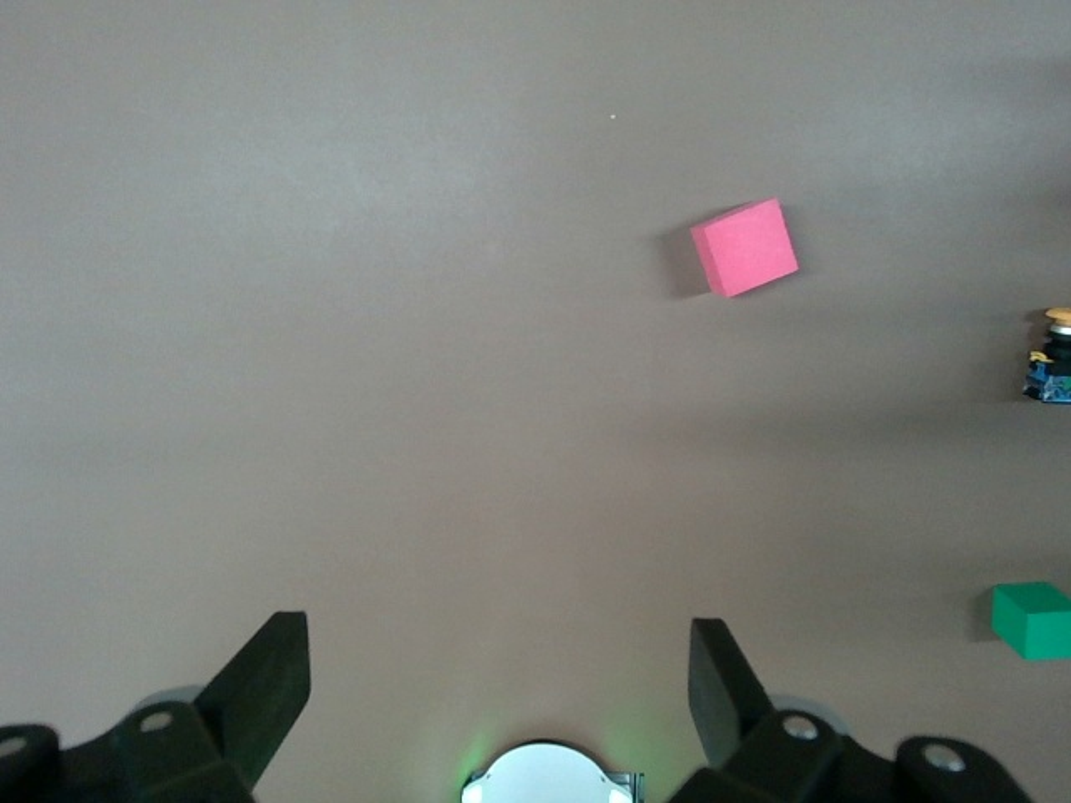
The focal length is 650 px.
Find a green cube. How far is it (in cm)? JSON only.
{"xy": [1031, 611], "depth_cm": 58.9}
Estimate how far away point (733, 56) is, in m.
0.52
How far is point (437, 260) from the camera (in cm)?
58.1
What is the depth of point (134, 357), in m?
0.62
